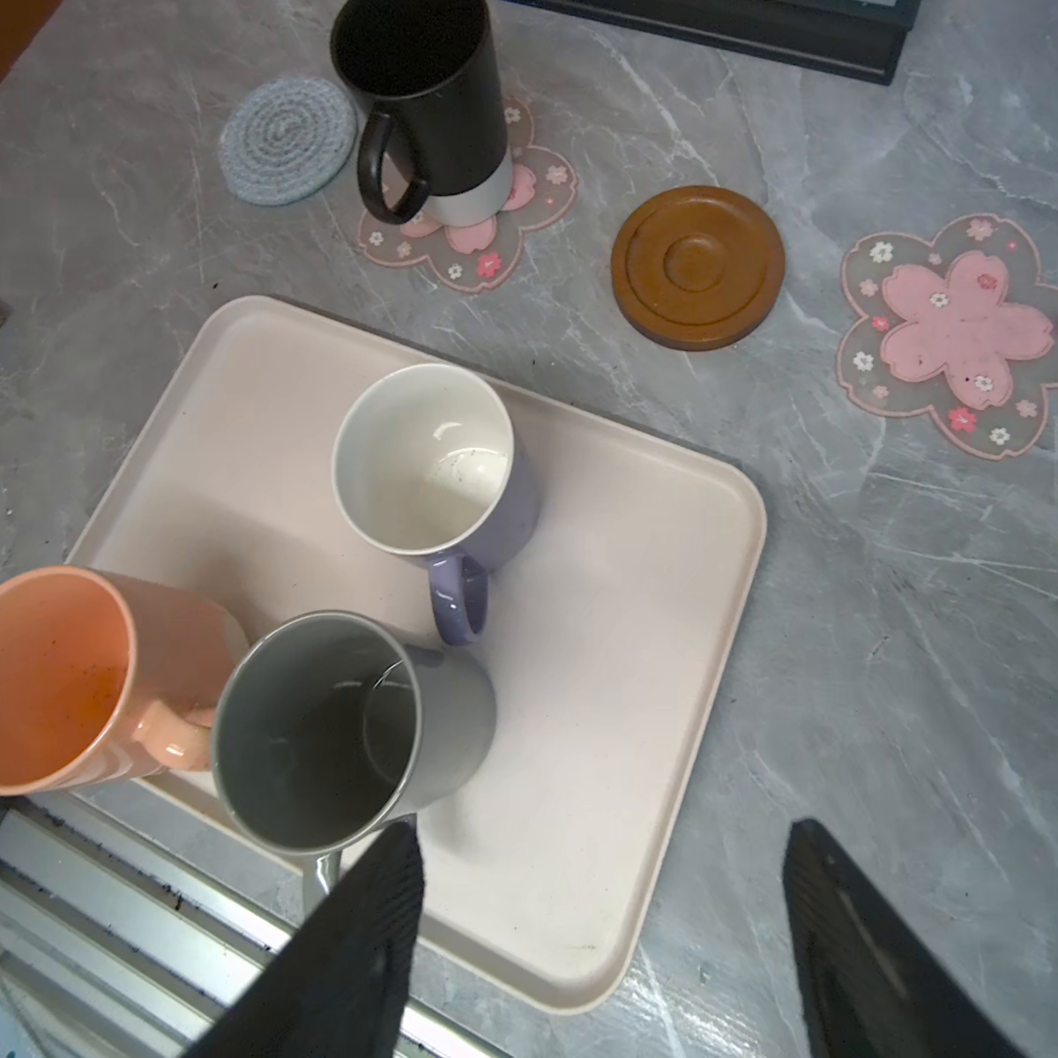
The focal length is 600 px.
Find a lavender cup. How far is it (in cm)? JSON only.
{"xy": [436, 490], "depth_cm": 35.1}
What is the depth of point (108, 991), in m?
0.307
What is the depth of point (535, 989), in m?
0.284
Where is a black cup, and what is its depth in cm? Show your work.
Position in the image: (413, 49)
Opposite edges: (369, 113), (500, 92)
Apparent size = √((500 - 369)² + (113 - 92)²) = 133 px
Actual size ≈ 7.4 cm
Distance = focal length × actual size / apparent size = 600 × 7.4 / 133 = 33.4 cm
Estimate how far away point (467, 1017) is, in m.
0.289
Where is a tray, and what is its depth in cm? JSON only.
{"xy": [618, 600], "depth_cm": 33.3}
